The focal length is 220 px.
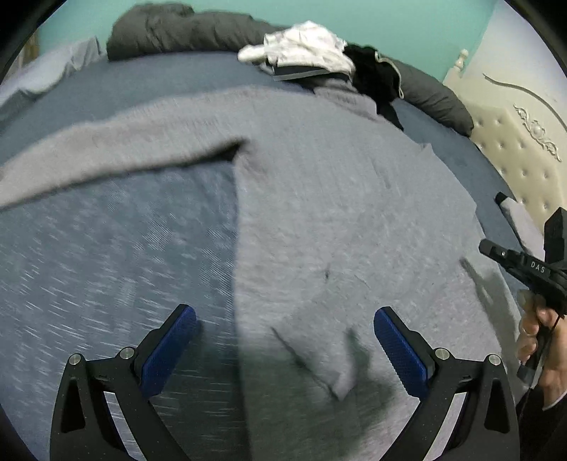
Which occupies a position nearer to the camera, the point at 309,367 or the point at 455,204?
the point at 309,367

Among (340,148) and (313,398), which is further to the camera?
(340,148)

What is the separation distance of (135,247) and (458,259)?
0.362 meters

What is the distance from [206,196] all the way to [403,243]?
0.669 ft

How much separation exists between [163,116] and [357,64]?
485 millimetres

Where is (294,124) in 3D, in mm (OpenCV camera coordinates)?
(15, -165, 275)

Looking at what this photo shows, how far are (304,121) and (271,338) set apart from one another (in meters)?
0.293

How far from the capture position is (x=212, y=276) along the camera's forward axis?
144 millimetres

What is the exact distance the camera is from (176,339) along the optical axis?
83 mm

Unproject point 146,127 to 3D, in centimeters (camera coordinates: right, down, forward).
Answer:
(-16.3, -13.4, 19.3)

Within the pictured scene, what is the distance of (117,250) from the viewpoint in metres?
0.129

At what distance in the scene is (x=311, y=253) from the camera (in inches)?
6.85

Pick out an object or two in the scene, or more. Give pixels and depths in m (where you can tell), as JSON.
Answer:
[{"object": "cream padded headboard", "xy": [513, 141]}, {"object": "sweater", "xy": [337, 212], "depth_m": 0.208}, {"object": "rolled dark grey duvet", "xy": [177, 32]}]

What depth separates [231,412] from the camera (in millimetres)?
96

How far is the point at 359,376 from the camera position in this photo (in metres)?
0.126

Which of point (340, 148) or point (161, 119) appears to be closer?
point (161, 119)

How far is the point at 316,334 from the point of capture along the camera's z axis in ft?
0.452

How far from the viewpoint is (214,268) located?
14.7cm
